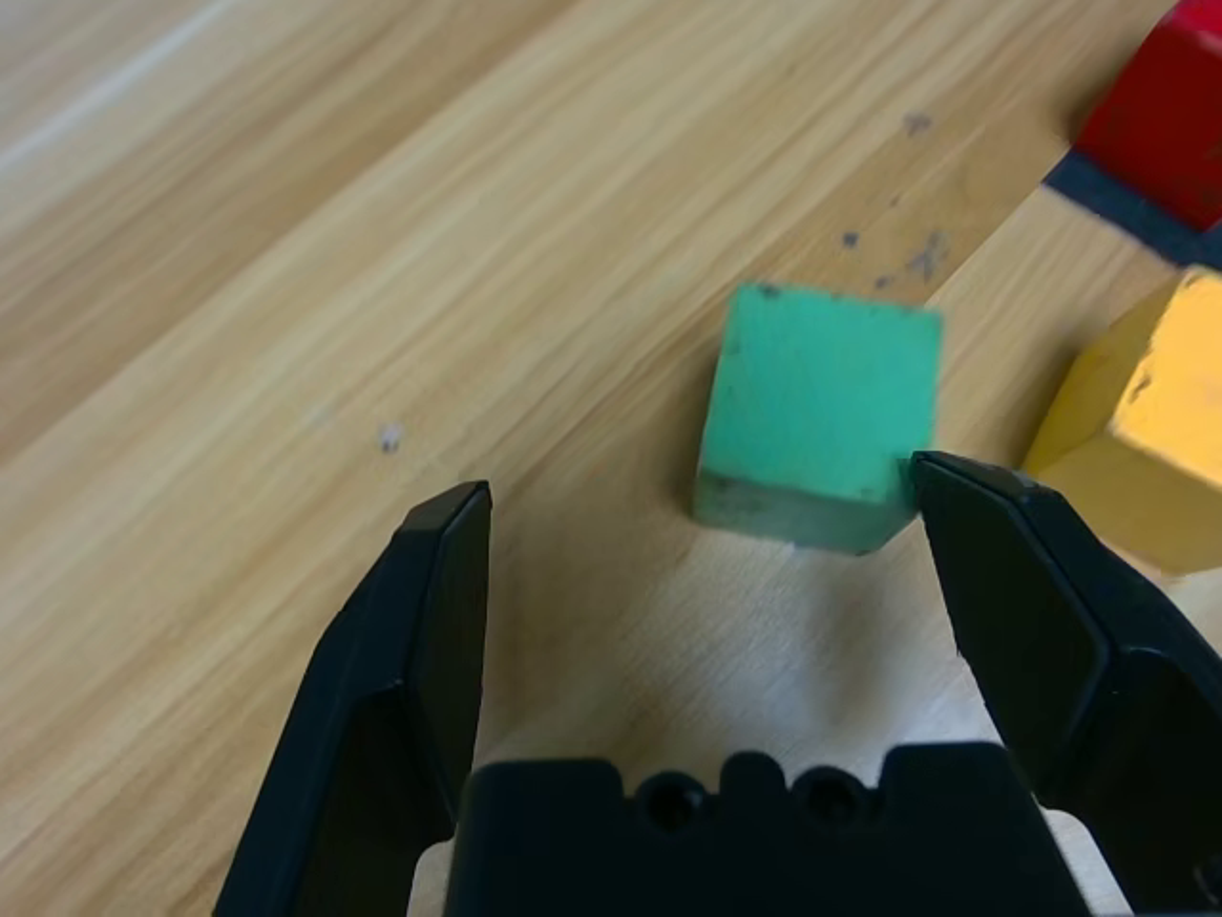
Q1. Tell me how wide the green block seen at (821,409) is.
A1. Around 4 centimeters across.

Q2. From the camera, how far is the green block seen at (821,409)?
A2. Roughly 13 centimeters from the viewpoint.

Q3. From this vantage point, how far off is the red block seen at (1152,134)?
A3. About 18 centimeters from the camera.

